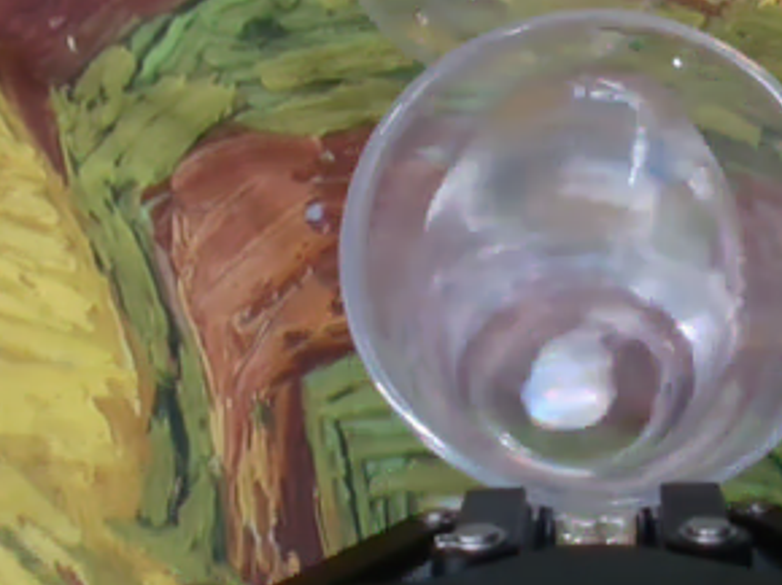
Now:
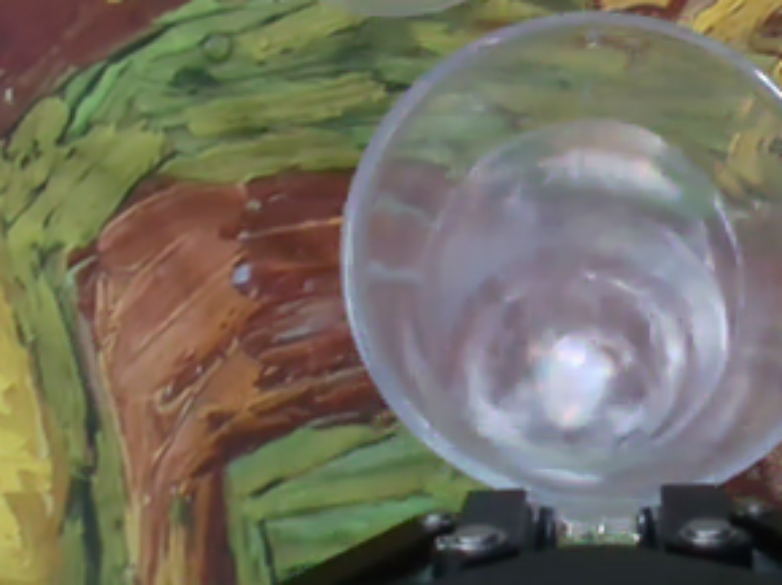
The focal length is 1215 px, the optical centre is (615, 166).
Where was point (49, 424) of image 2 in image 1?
[133, 340]
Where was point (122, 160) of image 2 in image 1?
[193, 109]
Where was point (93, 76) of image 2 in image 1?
[158, 27]
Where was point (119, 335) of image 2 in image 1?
[197, 265]
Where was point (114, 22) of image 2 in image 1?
out of view
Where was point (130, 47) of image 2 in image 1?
out of view
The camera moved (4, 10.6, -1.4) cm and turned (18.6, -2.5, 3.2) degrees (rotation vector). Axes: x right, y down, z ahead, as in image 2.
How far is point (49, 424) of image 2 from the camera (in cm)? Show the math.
In image 1: (133, 340)
Lens distortion: small
With the camera's turn undone = (133, 340) rotated by (-18.6, 2.5, -3.2) degrees = (167, 800)
Parallax in y = 800 − 424 = 376 px
Pixels from centre = 800 − 166 = 634 px
Depth = (focal length × move down − pixels from centre × move ahead) / parallax = (1215 × 10.6 − 634 × (-1.4)) / 376 = (12879 − (-887.6)) / 376 = 13766.6 / 376 = 36.6 cm
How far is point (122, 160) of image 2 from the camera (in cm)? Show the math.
In image 1: (193, 109)
Lens distortion: small
With the camera's turn undone = (193, 109) rotated by (-18.6, 2.5, -3.2) degrees = (245, 534)
Parallax in y = 534 − 160 = 374 px
Pixels from centre = 534 − 166 = 368 px
Depth = (focal length × move down − pixels from centre × move ahead) / parallax = (1215 × 10.6 − 368 × (-1.4)) / 374 = (12879 − (-515.2)) / 374 = 13394.2 / 374 = 35.8 cm
